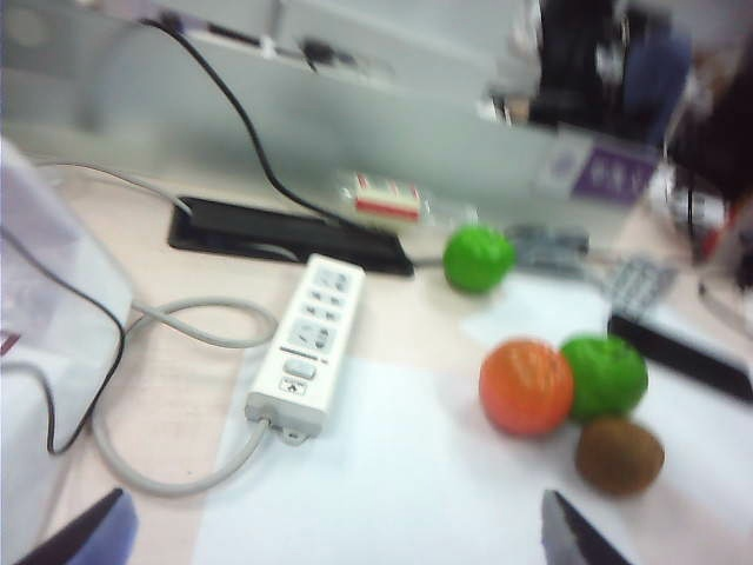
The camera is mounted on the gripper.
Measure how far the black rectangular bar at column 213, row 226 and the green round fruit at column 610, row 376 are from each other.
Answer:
The distance is about 40.3 cm.
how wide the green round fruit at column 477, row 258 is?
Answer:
Maybe 7.0 cm.
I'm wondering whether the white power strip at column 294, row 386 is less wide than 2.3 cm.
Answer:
Nope.
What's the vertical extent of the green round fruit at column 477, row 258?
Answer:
Its top is 6.8 cm up.
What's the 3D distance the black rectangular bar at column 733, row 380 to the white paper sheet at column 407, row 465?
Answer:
It's about 43.1 cm.
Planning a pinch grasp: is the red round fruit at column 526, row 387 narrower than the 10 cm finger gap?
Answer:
Yep.
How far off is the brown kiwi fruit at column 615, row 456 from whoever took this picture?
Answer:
That's 40.0 cm.
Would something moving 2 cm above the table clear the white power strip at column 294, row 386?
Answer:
Nope.
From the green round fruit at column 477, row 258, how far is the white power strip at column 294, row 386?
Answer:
~28.1 cm
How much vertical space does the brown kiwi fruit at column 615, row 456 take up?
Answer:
It's 5.3 cm tall.
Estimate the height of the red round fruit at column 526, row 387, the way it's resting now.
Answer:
Its top is 7.5 cm up.
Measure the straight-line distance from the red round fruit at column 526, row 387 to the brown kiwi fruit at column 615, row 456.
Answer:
Looks like 8.2 cm.
